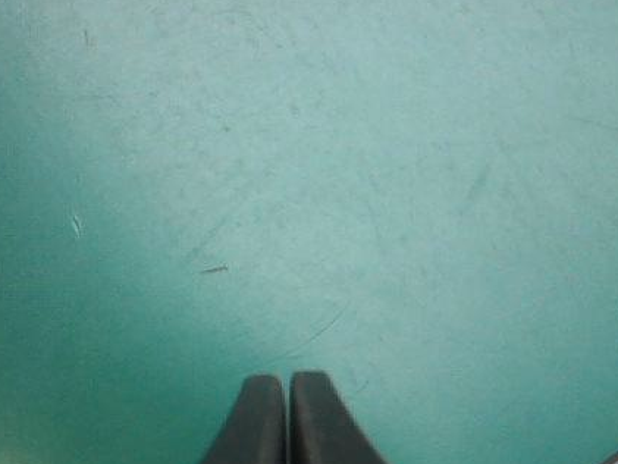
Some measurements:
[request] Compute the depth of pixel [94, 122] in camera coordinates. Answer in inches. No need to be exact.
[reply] 10 inches
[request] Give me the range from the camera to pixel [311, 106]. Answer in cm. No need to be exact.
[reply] 27 centimetres
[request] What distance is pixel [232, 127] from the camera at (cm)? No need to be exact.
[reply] 26 centimetres
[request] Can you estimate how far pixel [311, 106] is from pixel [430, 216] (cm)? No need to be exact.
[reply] 6 centimetres
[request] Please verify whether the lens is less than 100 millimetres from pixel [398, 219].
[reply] No
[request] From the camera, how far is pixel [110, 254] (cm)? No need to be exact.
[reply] 25 centimetres
